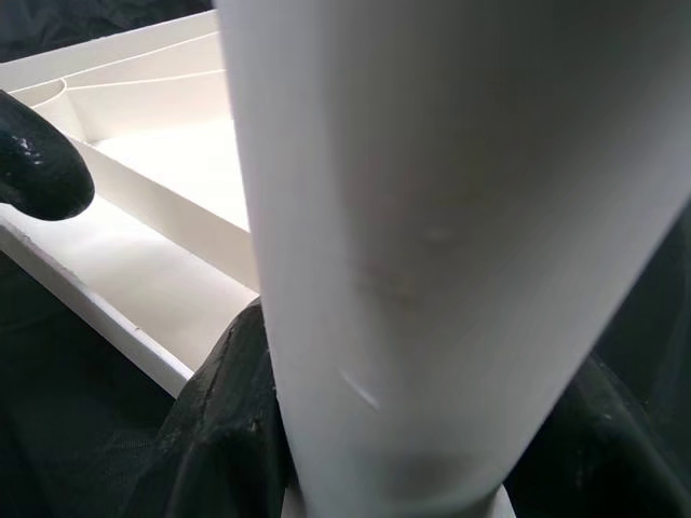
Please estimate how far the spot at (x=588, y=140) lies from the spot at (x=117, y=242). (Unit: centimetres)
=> Around 20.2 cm.
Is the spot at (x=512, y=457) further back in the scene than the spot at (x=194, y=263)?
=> No.
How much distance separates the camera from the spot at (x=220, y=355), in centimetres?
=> Around 6.6 cm.
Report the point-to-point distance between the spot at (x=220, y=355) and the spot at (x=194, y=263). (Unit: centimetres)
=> Around 13.3 cm.
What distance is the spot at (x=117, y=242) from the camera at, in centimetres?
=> Around 20.0 cm.
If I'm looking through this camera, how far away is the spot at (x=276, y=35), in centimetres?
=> Around 4.9 cm.
